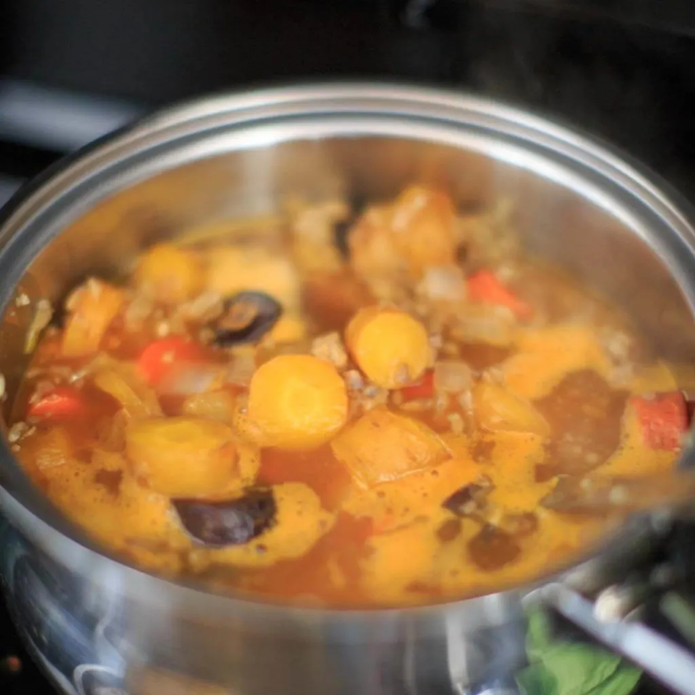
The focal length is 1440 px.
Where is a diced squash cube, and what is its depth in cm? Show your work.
Pixel: (387, 447)
Edges: (334, 449), (446, 447)
Span in the image = √((446 − 334)² + (449 − 447)²) = 112 px
Actual span ≈ 3.1 cm
Depth = focal length × actual span ÷ span in the image = 1440 × 3.1 ÷ 112 = 39.9 cm
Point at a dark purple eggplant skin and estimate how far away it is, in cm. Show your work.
Pixel: (229, 518)
Edges: (181, 524), (276, 513)
Span in the image = √((276 − 181)² + (524 − 513)²) = 96 px
Actual span ≈ 2.5 cm
Depth = focal length × actual span ÷ span in the image = 1440 × 2.5 ÷ 96 = 37.5 cm
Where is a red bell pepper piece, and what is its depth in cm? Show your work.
Pixel: (167, 356)
Edges: (138, 369), (199, 343)
Span in the image = √((199 − 138)² + (369 − 343)²) = 66 px
Actual span ≈ 2.0 cm
Depth = focal length × actual span ÷ span in the image = 1440 × 2.0 ÷ 66 = 43.6 cm
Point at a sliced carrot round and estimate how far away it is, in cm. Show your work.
Pixel: (296, 402)
Edges: (248, 412), (347, 391)
Span in the image = √((347 − 248)² + (412 − 391)²) = 101 px
Actual span ≈ 2.8 cm
Depth = focal length × actual span ÷ span in the image = 1440 × 2.8 ÷ 101 = 39.9 cm
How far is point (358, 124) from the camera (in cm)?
43.9
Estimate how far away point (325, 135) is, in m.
0.44
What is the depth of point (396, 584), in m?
0.37
